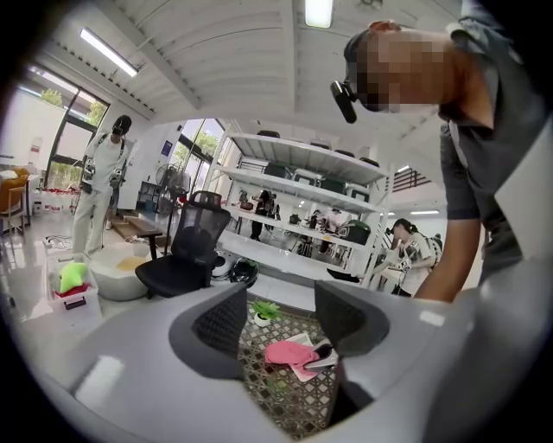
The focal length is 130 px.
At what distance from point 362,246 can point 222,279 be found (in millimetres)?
1603

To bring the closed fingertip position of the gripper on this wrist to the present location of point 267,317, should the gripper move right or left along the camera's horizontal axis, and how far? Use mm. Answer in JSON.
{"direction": "left", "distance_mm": 51}

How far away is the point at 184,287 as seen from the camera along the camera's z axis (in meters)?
0.744

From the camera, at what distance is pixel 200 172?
5450 mm

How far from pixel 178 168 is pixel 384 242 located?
26.638ft

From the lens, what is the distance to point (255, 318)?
0.433 metres

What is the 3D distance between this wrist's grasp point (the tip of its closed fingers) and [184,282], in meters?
1.073

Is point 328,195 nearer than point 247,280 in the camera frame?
Yes

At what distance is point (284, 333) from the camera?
0.431 meters

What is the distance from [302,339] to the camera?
0.368 metres

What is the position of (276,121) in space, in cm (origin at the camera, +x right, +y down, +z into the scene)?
(-3.4, -159.7, 182.2)

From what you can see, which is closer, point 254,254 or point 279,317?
point 279,317

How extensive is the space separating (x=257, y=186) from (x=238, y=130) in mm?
6356

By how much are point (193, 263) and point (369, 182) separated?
2283mm

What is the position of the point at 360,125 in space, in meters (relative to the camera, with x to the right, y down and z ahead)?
(1.310, -1.520, 1.607)

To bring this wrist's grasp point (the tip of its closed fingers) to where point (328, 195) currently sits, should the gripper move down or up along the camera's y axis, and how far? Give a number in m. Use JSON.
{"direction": "up", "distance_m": 0.285}

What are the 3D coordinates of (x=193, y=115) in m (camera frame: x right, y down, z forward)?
(-1.838, -2.232, 2.030)

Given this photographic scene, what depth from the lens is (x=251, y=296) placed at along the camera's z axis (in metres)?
0.624

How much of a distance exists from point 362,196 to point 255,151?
1506 millimetres

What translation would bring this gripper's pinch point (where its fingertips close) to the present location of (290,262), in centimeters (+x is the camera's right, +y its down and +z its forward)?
(12.4, 43.2, 131.2)

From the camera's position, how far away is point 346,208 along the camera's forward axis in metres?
1.602

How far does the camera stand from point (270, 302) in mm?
607

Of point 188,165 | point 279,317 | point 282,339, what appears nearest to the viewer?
point 282,339

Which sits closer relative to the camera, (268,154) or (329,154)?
(329,154)

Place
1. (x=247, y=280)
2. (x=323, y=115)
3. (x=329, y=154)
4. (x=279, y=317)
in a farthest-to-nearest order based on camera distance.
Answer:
(x=323, y=115)
(x=247, y=280)
(x=329, y=154)
(x=279, y=317)

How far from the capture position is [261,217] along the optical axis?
1265mm

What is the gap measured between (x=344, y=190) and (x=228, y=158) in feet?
24.772
